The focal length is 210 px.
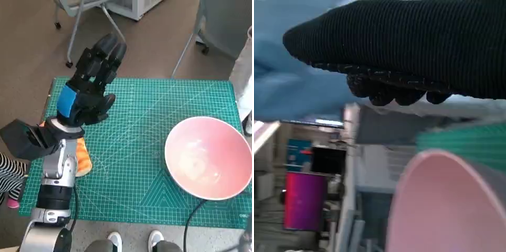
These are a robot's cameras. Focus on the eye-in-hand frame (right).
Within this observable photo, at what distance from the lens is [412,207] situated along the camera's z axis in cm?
24.9

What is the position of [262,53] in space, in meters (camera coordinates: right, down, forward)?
(-0.220, -0.135, 0.393)

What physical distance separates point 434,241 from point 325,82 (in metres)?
0.328

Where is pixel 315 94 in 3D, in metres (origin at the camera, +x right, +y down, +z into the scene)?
(-0.127, -0.063, 0.416)

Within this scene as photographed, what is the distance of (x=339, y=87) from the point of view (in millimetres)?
419

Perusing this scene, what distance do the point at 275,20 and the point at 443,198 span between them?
420 millimetres

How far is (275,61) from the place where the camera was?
1.303 ft

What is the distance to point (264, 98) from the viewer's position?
39.4 centimetres

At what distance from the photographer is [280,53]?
39.8 centimetres

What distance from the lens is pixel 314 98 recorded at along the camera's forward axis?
0.417m

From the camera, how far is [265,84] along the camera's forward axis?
0.395m

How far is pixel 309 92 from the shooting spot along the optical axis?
41.4 cm

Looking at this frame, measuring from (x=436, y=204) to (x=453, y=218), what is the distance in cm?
2.2

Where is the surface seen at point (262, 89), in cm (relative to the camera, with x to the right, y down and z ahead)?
(-21.9, -6.8, 39.3)

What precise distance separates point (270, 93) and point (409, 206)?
0.320m

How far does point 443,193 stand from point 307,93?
0.312 metres

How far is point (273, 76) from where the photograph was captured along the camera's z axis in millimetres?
400
